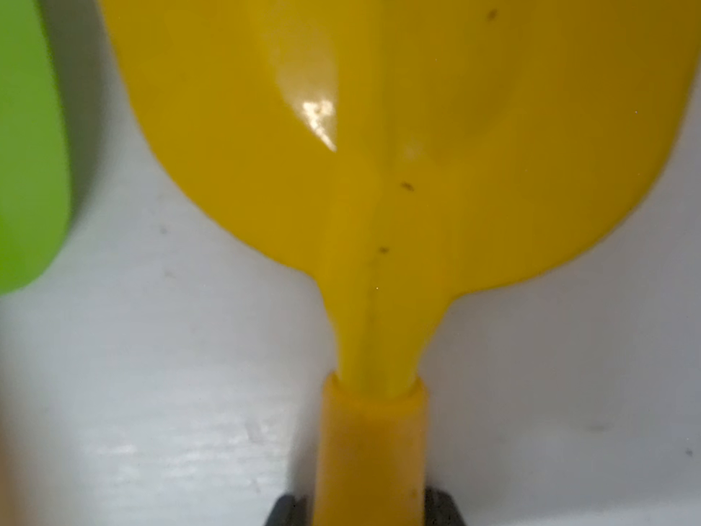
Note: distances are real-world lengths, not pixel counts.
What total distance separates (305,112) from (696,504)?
0.329 ft

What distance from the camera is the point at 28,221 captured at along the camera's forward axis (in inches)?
3.10

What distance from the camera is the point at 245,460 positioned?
9.9cm

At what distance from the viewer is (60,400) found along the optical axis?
96 millimetres

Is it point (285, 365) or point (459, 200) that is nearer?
point (459, 200)

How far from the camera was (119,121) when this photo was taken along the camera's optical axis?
0.254 feet

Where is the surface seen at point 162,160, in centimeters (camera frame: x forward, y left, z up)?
(7.2, 2.8, 1.4)

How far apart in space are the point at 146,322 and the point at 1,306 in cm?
2.7

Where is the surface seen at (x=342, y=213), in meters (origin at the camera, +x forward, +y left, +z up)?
(0.071, 0.001, 0.007)

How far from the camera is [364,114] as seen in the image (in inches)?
2.62

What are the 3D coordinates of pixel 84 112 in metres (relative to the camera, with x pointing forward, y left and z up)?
(0.077, 0.043, 0.023)

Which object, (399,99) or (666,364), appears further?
(666,364)

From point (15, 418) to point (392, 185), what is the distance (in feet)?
0.287

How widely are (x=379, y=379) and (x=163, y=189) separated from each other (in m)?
0.046

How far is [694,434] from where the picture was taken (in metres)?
0.090

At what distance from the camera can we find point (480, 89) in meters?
0.066

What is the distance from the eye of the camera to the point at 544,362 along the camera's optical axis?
0.289 ft

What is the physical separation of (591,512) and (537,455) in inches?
0.66

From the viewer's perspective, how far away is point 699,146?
74 millimetres
